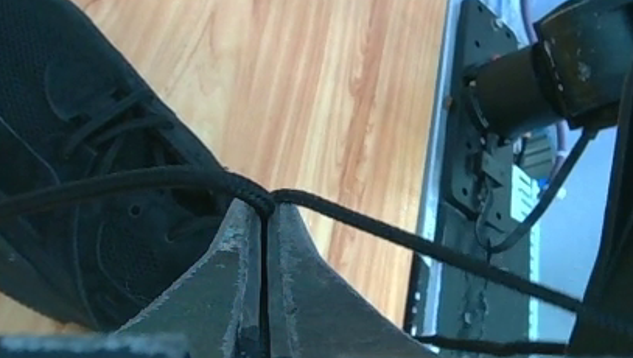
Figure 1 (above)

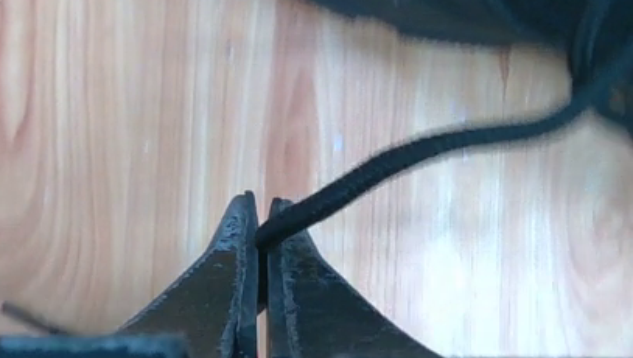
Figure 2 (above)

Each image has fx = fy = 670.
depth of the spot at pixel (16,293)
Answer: Looking through the camera, the spot at pixel (16,293) is about 21.4 cm away.
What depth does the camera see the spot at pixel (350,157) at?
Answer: The camera sees the spot at pixel (350,157) at a depth of 21.4 cm.
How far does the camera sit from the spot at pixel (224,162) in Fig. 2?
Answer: By my estimate, the spot at pixel (224,162) in Fig. 2 is 21.4 cm from the camera.
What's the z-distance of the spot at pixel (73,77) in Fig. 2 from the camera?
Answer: The spot at pixel (73,77) in Fig. 2 sits 21.3 cm from the camera.
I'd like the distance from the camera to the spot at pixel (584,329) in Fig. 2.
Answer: From the lens, the spot at pixel (584,329) in Fig. 2 is about 21.5 cm away.
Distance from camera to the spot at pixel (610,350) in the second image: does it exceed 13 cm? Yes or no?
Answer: yes
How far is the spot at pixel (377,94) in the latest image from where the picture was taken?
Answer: The spot at pixel (377,94) in the latest image lies at roughly 21.4 cm from the camera.
